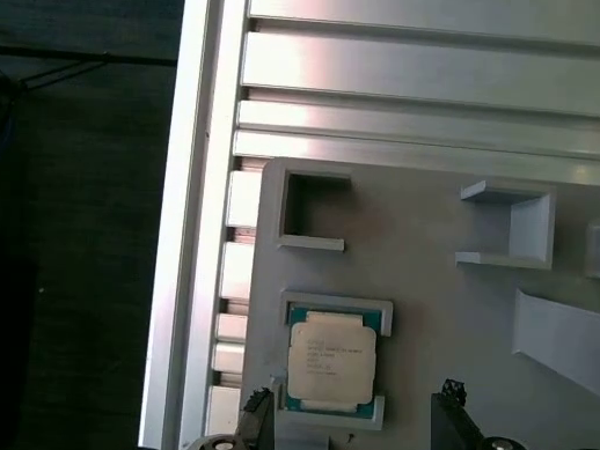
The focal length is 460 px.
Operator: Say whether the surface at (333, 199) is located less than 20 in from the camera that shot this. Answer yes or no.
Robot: yes
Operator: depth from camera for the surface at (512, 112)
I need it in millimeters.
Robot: 247
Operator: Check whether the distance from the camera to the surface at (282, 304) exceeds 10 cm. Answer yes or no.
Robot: yes
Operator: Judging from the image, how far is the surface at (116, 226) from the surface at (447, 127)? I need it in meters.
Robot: 1.029
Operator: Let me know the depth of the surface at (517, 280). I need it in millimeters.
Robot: 238
